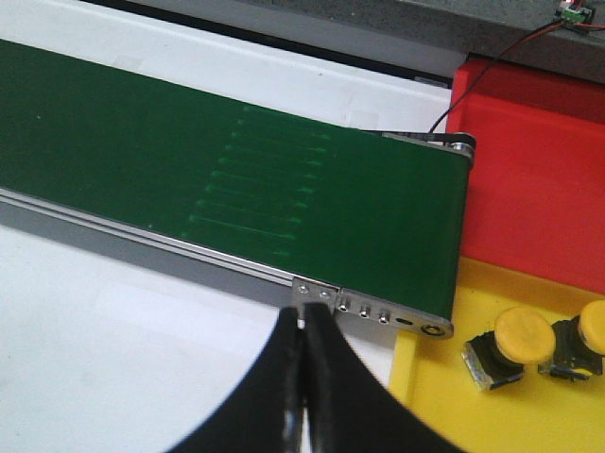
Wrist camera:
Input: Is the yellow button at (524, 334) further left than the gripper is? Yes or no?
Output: No.
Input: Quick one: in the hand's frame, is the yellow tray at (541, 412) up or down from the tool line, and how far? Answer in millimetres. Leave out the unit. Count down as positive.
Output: 189
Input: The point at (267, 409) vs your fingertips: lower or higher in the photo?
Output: Lower.
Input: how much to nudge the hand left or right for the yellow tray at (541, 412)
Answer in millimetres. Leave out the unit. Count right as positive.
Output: 175
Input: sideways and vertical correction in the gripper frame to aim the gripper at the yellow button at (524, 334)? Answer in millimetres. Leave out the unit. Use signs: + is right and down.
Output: (142, 109)
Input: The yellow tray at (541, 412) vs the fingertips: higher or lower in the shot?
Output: Lower.
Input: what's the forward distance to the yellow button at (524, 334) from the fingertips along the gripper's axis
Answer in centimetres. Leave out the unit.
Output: 16.2
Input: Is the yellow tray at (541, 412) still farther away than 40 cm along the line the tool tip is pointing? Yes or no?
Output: No.
